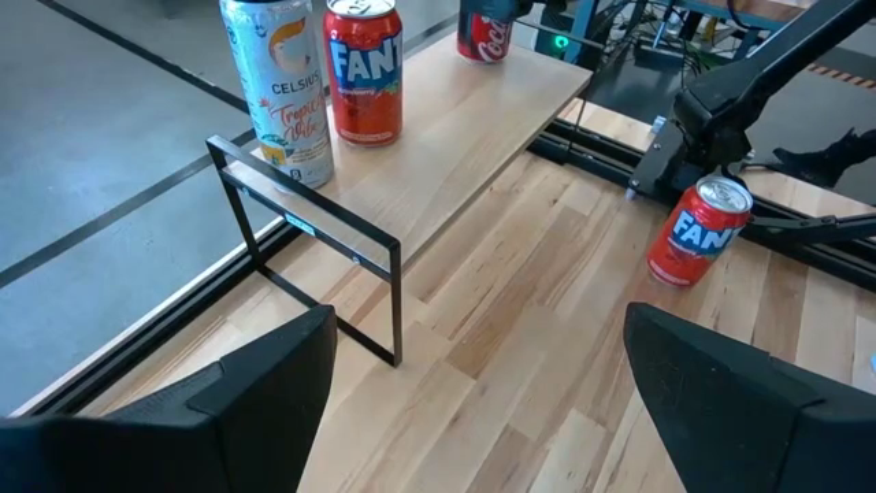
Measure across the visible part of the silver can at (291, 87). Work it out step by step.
True size ≈ 5.5 cm
Edges: (247, 99), (322, 79)
Size in the image = √((322 − 247)² + (99 − 79)²) = 78 px
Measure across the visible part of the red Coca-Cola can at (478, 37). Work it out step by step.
True size ≈ 6.2 cm
Edges: (458, 35), (510, 42)
Size in the image = √((510 − 458)² + (42 − 35)²) = 52 px
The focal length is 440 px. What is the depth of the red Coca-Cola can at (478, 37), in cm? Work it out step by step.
Distance = focal length × true size / size in the image = 440 × 6.2 / 52 = 52.5 cm
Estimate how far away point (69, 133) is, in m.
2.072
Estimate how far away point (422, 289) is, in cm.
50.4
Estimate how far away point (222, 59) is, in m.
2.550
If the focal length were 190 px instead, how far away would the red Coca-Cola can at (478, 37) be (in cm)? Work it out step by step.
Distance = focal length × true size / size in the image = 190 × 6.2 / 52 = 22.7 cm
